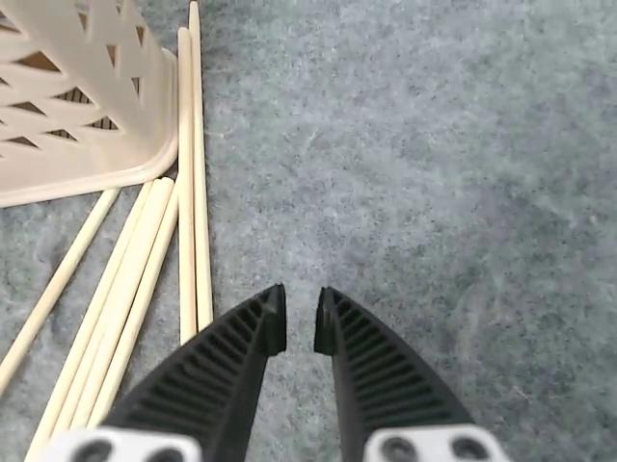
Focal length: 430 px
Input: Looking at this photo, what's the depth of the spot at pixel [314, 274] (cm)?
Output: The z-distance from the camera to the spot at pixel [314, 274] is 16.9 cm.
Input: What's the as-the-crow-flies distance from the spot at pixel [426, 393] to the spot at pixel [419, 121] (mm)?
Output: From the spot at pixel [426, 393] to the spot at pixel [419, 121] it is 124 mm.
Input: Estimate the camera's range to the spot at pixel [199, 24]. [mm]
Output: From the lens, the spot at pixel [199, 24] is about 215 mm away.
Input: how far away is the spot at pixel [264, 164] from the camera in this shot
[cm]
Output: The spot at pixel [264, 164] has a depth from the camera of 18.7 cm.
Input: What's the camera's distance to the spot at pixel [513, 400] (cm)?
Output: From the viewpoint of this photo, the spot at pixel [513, 400] is 14.4 cm away.
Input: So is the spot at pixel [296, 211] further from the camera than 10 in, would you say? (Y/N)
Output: N
